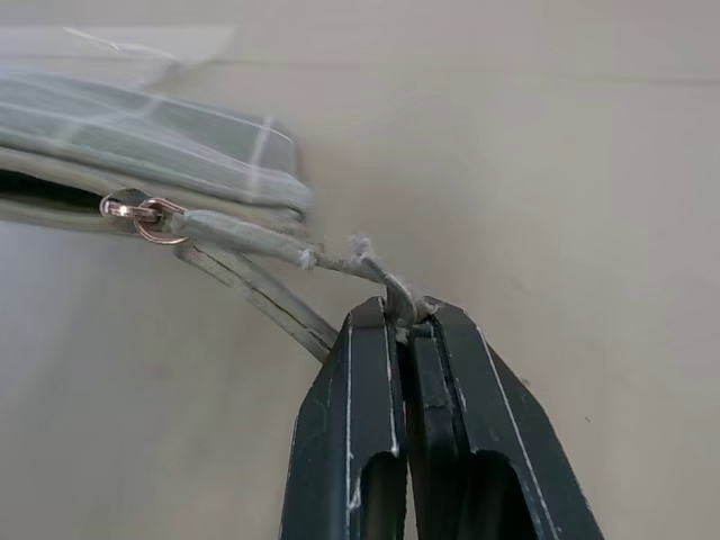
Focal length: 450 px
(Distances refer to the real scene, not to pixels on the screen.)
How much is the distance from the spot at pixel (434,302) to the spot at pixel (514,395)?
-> 2.6 cm
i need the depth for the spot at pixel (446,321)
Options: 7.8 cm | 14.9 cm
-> 7.8 cm
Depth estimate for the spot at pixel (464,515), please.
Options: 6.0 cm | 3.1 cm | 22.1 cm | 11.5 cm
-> 6.0 cm
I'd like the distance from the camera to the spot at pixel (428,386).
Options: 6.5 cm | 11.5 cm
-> 6.5 cm
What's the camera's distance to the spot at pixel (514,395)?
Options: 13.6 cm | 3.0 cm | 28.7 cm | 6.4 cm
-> 6.4 cm
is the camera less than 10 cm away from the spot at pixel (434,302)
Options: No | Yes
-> Yes
